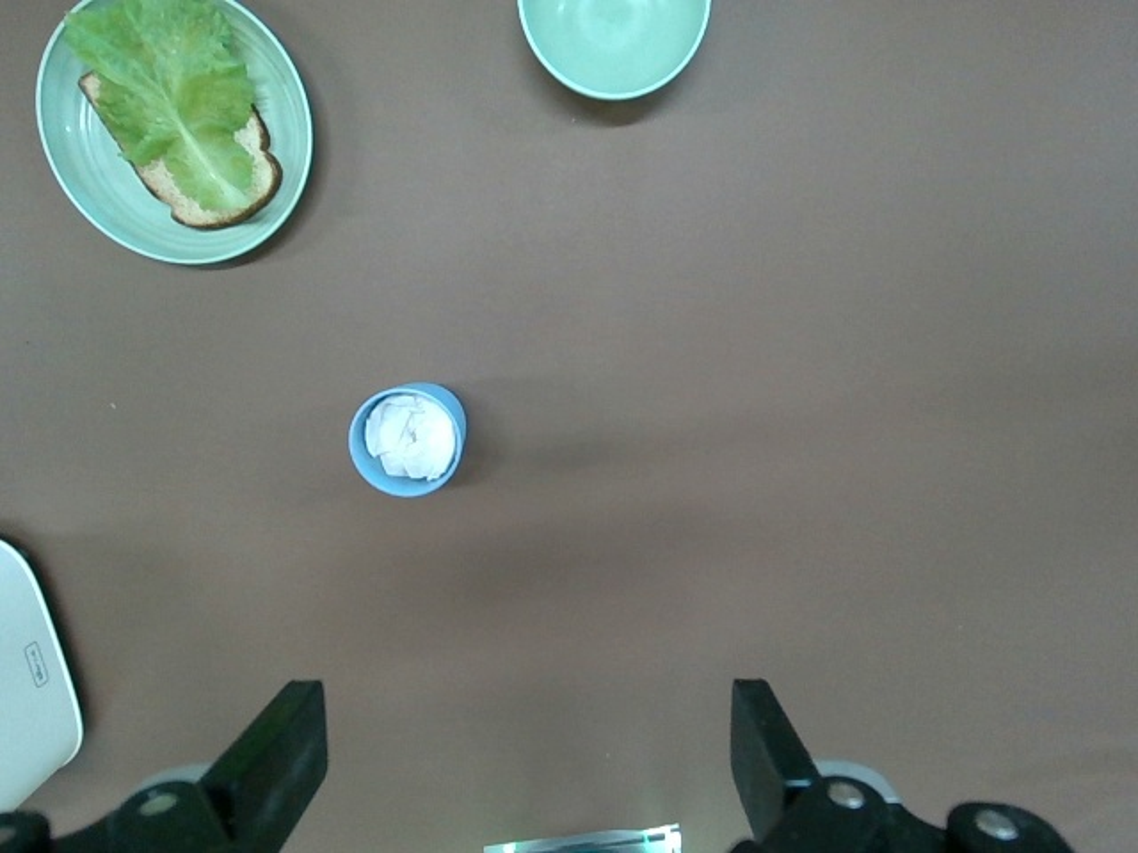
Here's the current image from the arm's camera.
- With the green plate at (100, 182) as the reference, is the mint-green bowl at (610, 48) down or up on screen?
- up
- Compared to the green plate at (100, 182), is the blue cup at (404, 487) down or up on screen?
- down
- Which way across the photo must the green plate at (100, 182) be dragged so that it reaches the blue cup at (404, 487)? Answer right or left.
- right
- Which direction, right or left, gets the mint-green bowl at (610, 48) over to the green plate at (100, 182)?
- left
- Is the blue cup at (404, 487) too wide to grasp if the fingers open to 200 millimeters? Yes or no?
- no
